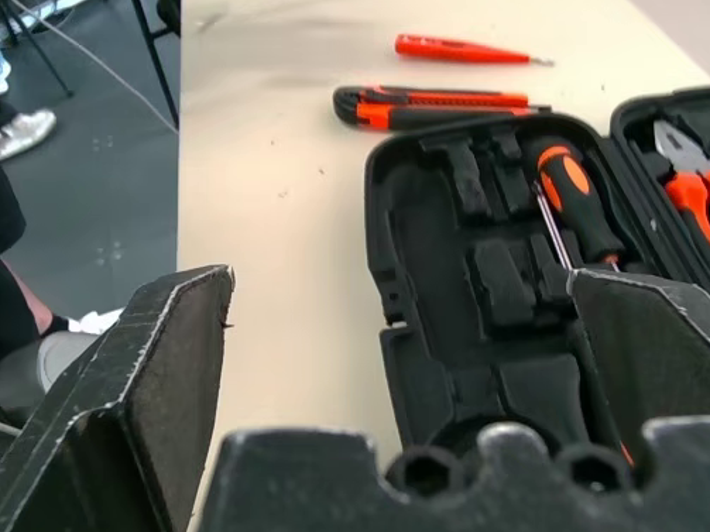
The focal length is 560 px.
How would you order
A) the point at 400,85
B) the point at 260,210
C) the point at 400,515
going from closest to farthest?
the point at 400,515, the point at 260,210, the point at 400,85

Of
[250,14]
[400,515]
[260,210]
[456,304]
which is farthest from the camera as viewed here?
[250,14]

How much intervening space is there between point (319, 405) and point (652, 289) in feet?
0.68

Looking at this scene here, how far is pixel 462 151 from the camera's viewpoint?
0.33 meters

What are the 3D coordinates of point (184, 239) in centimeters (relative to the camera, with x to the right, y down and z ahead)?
(-10.4, -1.7, 34.6)

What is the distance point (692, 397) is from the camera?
0.220 feet

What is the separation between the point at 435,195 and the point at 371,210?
46mm

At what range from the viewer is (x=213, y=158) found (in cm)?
39.1

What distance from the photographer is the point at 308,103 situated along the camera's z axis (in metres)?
0.42

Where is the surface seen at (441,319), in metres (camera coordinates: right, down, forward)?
(0.042, 0.026, 0.275)

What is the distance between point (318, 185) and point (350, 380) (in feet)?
0.46

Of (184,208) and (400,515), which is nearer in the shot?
(400,515)

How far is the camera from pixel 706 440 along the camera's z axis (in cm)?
5.0

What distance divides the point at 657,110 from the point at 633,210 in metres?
0.09

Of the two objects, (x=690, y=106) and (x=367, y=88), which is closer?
(x=690, y=106)

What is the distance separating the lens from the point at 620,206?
0.954 feet

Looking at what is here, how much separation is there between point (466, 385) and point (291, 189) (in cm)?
17.7

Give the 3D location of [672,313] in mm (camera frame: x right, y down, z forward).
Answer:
(41, 6, 71)

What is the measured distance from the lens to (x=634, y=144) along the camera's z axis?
0.31 meters

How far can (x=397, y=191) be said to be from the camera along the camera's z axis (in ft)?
1.07

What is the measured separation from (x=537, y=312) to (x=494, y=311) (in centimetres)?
2.1

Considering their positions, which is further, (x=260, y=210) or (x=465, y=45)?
(x=465, y=45)

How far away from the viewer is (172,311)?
72 mm
